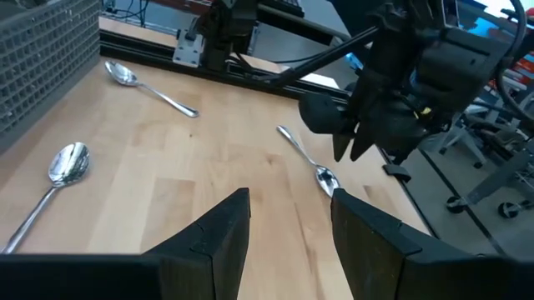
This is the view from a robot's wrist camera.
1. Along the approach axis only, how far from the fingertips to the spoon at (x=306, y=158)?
344mm
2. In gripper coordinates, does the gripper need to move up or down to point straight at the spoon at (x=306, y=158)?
Down
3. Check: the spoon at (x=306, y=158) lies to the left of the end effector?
No
